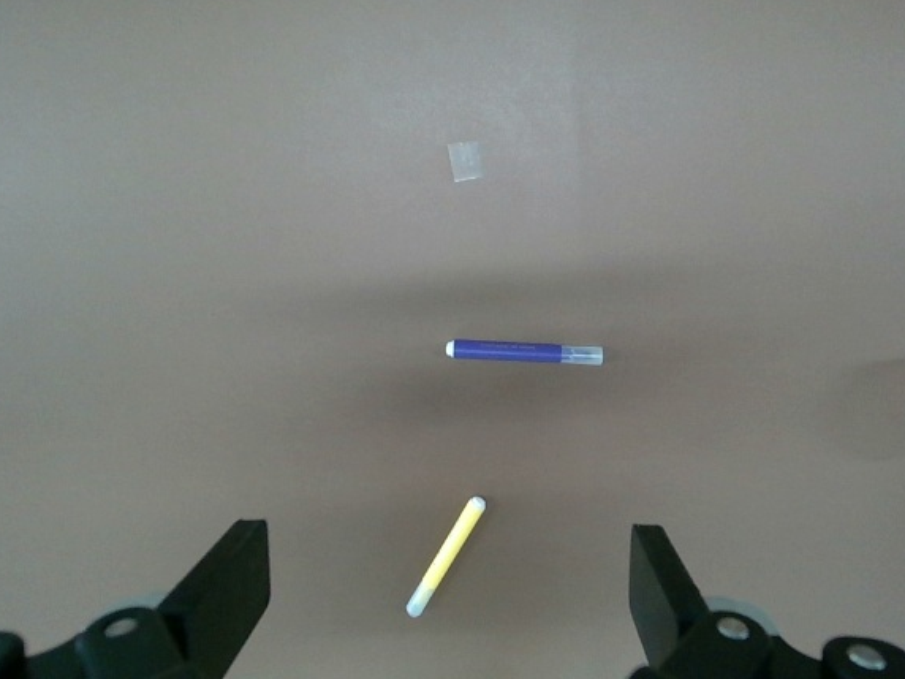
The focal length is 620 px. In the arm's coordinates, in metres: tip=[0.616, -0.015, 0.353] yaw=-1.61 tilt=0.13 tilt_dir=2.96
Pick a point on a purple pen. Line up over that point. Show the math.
Purple pen: at (462, 347)
Going straight down, the gripper lands at: (485, 286)
Offset right in the image ≈ -0.021 m
Offset up in the image ≈ -0.052 m
Image right, in the arm's axes = (cos(yaw), sin(yaw)) = (cos(-1.61), sin(-1.61)) = (-0.039, -0.999)
Image up, in the arm's axes = (-sin(yaw), cos(yaw)) = (0.999, -0.039)
Move = offset right × image right + offset up × image up = -0.021 × (-0.039, -0.999) + (-0.052) × (0.999, -0.039) = (-0.051, 0.023) m
New position = tip + move = (0.616, -0.015) + (-0.051, 0.023) = (0.565, 0.008) m
Distance to move = √((-0.051)² + 0.023²) = 0.056 m
Lined up before moving (within 0.02 m)? 0.056 ≥ 0.02, so no
